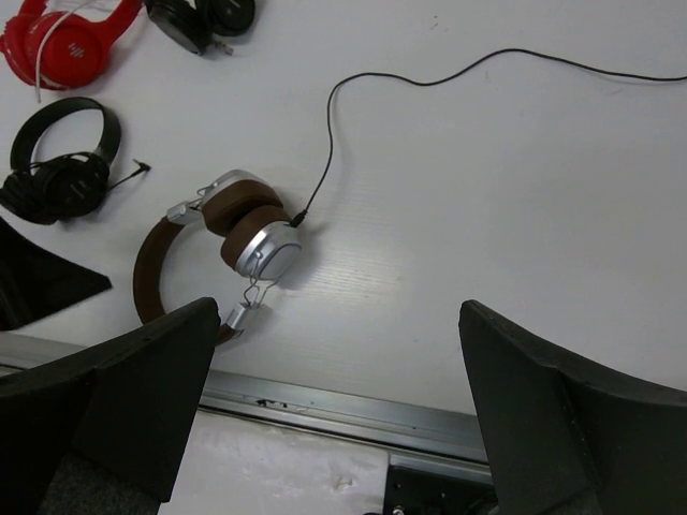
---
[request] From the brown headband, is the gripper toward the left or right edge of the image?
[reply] right
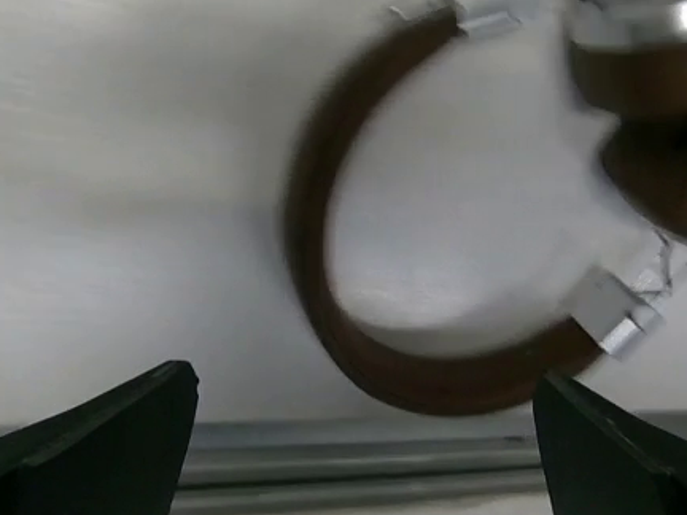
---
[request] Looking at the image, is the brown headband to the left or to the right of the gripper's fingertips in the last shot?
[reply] right
